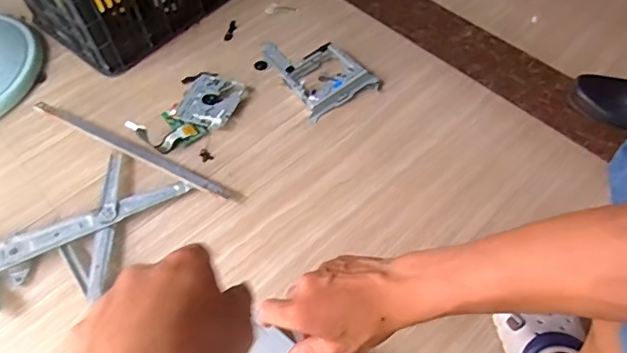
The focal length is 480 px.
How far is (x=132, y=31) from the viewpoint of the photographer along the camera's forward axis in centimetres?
105.2

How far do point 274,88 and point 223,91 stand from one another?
0.109 metres

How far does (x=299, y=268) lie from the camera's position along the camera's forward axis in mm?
836

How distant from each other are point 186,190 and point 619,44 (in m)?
1.367

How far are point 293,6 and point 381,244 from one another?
676 millimetres

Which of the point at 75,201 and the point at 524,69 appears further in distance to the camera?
the point at 524,69

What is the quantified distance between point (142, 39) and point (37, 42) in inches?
10.67

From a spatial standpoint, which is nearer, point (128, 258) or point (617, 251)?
point (617, 251)

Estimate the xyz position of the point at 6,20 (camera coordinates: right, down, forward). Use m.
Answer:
(-0.747, -0.380, 1.158)

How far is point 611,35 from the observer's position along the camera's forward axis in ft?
4.804

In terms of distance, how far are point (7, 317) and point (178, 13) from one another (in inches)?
28.53

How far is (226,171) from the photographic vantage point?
3.051ft

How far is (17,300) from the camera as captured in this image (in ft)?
2.632

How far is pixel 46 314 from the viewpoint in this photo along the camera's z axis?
764 mm

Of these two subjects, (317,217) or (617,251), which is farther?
(317,217)

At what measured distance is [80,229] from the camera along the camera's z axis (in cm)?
83.8

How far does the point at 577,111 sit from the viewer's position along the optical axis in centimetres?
95.2

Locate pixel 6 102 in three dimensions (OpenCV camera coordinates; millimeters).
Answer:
(-685, -165, 1061)

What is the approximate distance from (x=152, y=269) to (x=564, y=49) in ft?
5.737

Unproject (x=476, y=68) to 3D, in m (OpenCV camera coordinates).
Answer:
(0.352, -0.234, 1.030)

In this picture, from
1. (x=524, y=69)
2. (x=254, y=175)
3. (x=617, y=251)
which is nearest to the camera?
(x=617, y=251)

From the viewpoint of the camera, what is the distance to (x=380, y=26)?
1.101m

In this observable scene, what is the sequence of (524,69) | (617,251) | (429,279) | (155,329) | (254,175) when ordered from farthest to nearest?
(524,69) → (254,175) → (429,279) → (617,251) → (155,329)
